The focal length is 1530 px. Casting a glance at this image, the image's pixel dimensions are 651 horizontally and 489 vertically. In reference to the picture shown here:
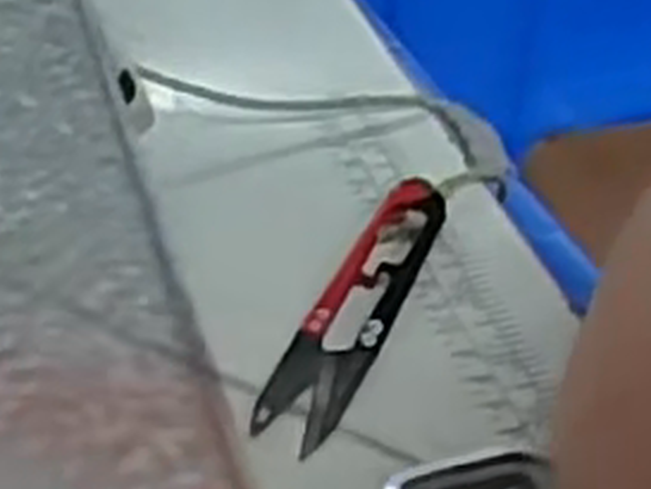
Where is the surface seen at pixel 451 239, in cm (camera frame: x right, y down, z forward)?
(3.6, -0.1, 43.5)

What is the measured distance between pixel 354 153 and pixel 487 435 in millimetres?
122

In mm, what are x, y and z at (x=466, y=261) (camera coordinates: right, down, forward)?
(40, 5, 433)

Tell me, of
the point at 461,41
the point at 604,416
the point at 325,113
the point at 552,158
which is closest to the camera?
the point at 604,416

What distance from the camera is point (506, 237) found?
44.8 centimetres

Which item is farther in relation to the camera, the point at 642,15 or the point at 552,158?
the point at 642,15

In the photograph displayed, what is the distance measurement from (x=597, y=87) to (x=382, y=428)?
22.74 inches

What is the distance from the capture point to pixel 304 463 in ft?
1.208

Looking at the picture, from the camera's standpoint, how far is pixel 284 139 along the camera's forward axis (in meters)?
0.475

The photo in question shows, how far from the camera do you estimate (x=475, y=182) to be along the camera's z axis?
46.3 centimetres

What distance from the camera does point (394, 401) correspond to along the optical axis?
386 mm

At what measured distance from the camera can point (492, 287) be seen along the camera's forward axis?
430 millimetres

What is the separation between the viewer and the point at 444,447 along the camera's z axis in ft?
1.230

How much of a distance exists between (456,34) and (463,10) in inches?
0.54

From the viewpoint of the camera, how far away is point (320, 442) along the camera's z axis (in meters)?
0.374

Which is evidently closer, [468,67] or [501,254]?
[501,254]

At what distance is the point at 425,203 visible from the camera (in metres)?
0.441

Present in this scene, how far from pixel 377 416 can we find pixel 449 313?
4.7cm

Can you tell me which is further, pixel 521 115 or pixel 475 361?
pixel 521 115

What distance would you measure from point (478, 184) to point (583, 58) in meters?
0.462

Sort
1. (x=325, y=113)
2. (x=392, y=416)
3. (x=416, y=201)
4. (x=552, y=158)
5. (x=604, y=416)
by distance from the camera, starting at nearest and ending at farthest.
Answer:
1. (x=604, y=416)
2. (x=392, y=416)
3. (x=416, y=201)
4. (x=325, y=113)
5. (x=552, y=158)

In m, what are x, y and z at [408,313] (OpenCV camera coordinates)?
(0.022, 0.019, 0.411)

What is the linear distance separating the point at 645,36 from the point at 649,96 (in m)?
0.045
